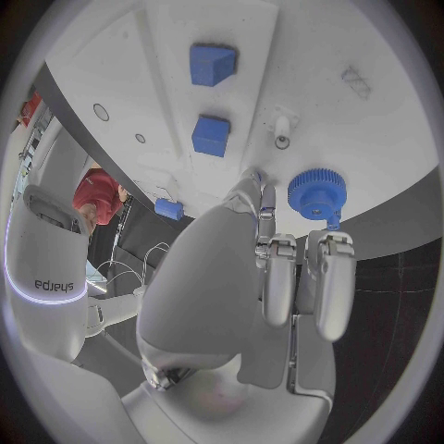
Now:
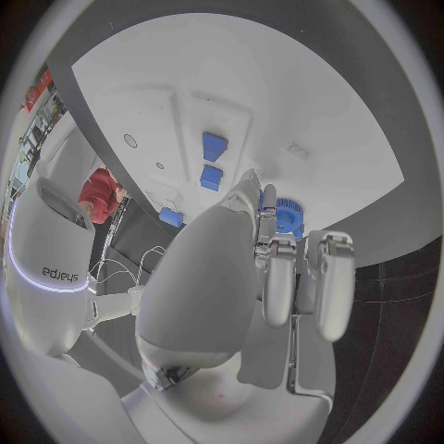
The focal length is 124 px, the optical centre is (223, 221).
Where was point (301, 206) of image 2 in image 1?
[343, 179]
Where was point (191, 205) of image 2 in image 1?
[190, 192]
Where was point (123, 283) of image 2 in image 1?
[131, 282]
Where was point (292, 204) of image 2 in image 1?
[333, 176]
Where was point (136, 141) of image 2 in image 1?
[107, 112]
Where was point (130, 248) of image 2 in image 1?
[137, 246]
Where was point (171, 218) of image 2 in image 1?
[169, 210]
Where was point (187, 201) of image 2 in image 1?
[184, 186]
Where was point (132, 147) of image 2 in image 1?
[105, 121]
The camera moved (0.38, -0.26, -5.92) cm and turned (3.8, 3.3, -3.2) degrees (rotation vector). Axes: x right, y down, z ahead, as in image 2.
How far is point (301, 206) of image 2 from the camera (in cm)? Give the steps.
In image 1: (343, 179)
Lens distortion: too large to triangulate
Estimated depth ≈ 15.0 cm
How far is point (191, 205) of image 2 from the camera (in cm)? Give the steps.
In image 1: (190, 192)
Lens distortion: too large to triangulate
Estimated depth ≈ 26.1 cm
